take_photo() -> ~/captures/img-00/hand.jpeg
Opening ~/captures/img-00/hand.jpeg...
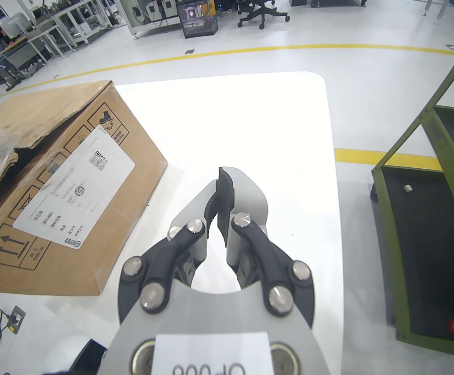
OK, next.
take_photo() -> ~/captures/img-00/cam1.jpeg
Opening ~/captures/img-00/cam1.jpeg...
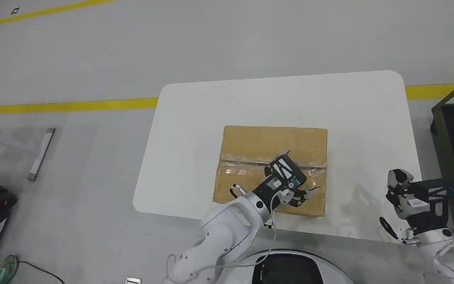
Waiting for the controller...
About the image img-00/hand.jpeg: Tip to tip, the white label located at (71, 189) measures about 13.2 cm.
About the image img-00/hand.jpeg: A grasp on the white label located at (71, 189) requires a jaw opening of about 7.4 cm.
